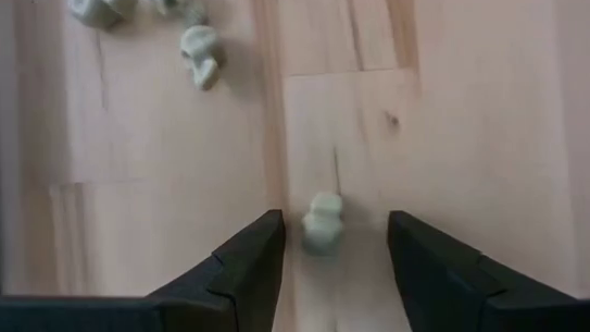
The distance between the camera and the point at column 166, row 286 comes out to 6 cm.
The camera sees the small pale green trinket at pixel column 322, row 222 at a depth of 11 cm.
Measured in 3D, the distance from the small pale green trinket at pixel column 322, row 222 to the point at column 166, row 286 is 5 cm.
